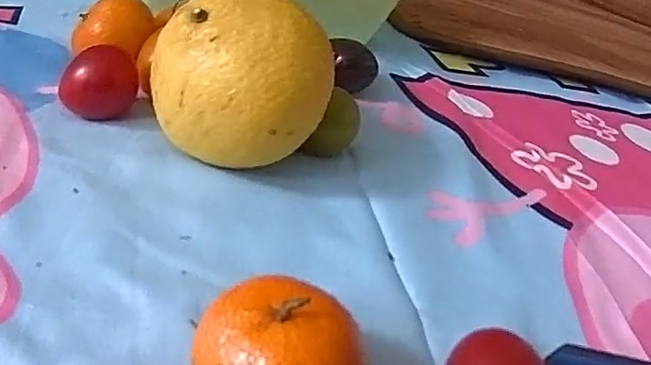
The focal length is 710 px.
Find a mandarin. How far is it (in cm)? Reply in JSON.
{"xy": [279, 358], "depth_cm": 14.7}
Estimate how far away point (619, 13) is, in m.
0.529
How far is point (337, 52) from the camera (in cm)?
30.9
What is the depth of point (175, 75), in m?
0.224
